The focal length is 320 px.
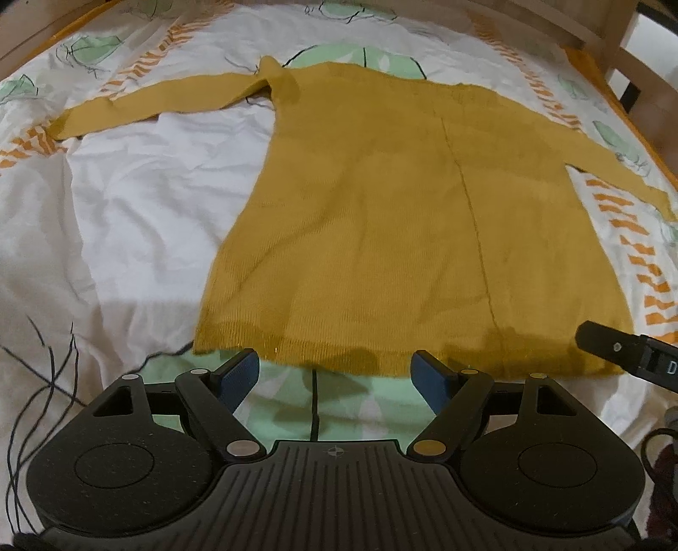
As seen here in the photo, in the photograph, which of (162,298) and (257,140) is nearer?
(162,298)

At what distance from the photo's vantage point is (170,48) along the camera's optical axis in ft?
1.358

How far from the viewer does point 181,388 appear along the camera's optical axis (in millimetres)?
83

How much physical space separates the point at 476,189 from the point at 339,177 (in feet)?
0.416

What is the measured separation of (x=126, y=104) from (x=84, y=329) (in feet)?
1.078

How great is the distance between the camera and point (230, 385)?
107 mm

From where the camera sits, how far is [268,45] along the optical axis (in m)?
0.421

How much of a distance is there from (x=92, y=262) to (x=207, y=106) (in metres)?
0.221

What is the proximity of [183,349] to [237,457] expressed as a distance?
0.133 meters

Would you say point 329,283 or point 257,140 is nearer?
point 329,283

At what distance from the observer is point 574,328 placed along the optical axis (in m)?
0.195

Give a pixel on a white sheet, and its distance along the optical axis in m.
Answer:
[126,221], 0.210 m

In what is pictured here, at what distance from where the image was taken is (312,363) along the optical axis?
0.173 m

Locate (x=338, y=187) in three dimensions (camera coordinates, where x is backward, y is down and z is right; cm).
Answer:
(-24.4, -7.7, 0.3)

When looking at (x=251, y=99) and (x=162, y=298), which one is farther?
(x=251, y=99)

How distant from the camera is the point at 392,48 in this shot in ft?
1.464

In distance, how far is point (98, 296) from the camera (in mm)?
176

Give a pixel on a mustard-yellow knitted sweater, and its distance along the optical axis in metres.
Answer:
(381, 203), 0.239 metres

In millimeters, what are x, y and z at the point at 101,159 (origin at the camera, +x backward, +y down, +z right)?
(-245, -131, -245)
